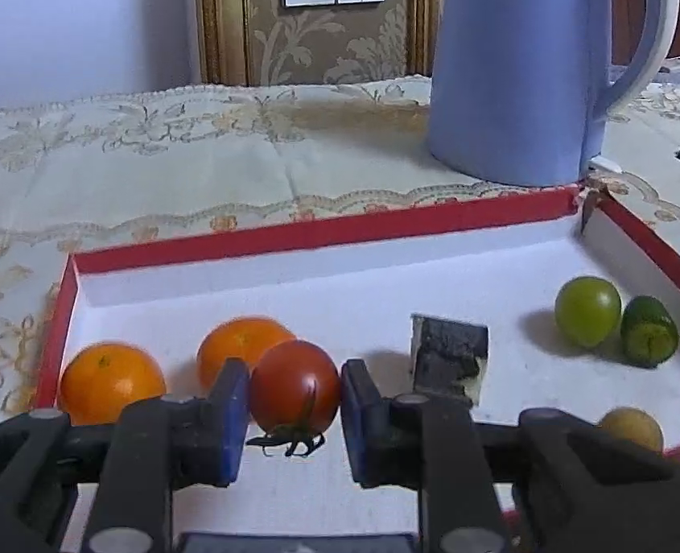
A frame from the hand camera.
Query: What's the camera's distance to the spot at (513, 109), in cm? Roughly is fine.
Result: 42 cm
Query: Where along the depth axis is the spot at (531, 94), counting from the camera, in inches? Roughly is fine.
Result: 16 in
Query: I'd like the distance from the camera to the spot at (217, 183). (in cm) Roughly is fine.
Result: 44 cm
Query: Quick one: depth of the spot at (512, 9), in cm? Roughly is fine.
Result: 39 cm
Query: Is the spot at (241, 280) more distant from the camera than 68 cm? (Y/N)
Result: N
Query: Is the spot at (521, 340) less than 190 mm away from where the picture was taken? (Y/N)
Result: N
